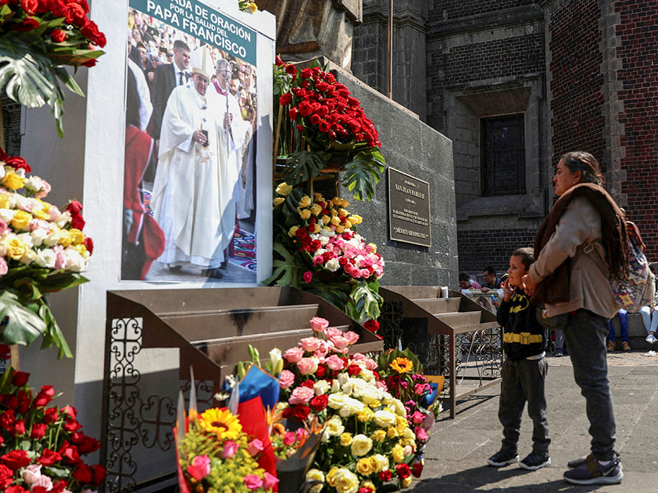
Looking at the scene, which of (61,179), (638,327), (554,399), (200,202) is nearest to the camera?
(61,179)

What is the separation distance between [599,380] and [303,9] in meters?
4.95

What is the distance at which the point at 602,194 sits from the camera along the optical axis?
3768mm

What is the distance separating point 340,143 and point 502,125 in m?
15.2

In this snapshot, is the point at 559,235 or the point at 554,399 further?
the point at 554,399

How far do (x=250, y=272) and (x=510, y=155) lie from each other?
50.8 feet

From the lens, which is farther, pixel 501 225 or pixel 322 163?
pixel 501 225

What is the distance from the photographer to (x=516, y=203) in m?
18.1

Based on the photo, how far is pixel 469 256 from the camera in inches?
720

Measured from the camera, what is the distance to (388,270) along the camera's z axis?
6.67 meters

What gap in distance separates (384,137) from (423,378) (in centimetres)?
333

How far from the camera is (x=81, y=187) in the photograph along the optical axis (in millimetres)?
3637

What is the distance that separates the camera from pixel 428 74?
64.3ft

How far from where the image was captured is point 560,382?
25.0 feet

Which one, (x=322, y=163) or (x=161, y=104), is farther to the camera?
(x=322, y=163)

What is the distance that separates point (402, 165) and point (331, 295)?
8.26ft

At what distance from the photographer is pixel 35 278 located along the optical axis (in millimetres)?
2860

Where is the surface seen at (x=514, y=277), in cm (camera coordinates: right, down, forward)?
(122, 21, 434)

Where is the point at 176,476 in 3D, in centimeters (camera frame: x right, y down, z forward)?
(-92, 139, 397)

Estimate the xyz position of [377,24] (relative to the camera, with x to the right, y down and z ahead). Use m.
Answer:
(1.40, -6.43, 19.08)

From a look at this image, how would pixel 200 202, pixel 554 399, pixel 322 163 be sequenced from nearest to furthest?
pixel 200 202 → pixel 322 163 → pixel 554 399

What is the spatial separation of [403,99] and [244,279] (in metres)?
15.4

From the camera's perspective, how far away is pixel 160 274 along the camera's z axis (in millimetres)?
4087
